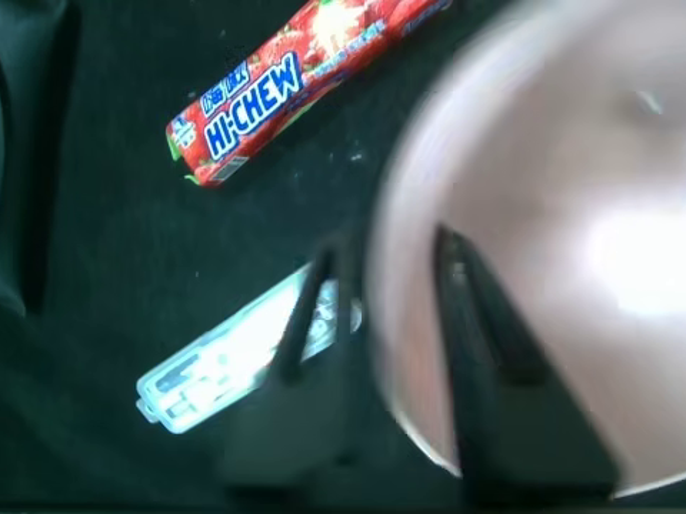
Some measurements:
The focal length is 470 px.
The z-distance from the camera to the large pink bowl at pixel (x=619, y=214) is 6.8 inches.
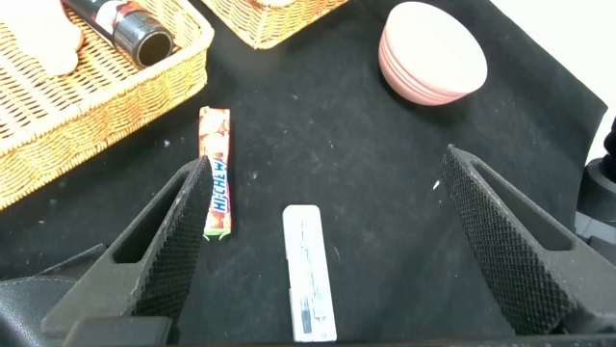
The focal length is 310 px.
The z-distance from the camera to the spot at (x=15, y=114) is 10.4 inches.
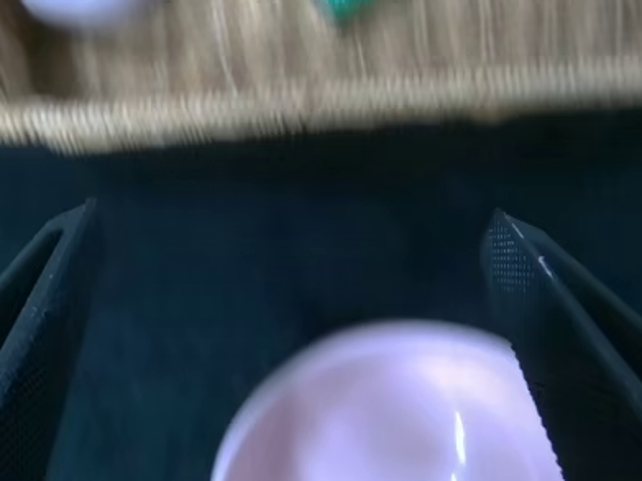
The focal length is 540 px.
The z-distance from the camera to the pink bowl at pixel (x=389, y=442) is 10.2 inches.
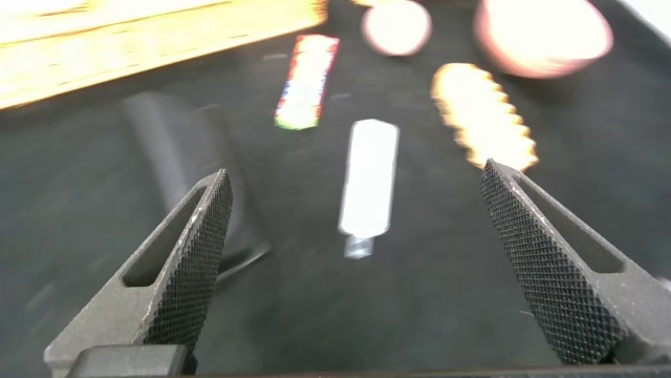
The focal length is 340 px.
The z-distance from the camera to the cutlery box at pixel (x=369, y=175) is 13.1 inches.
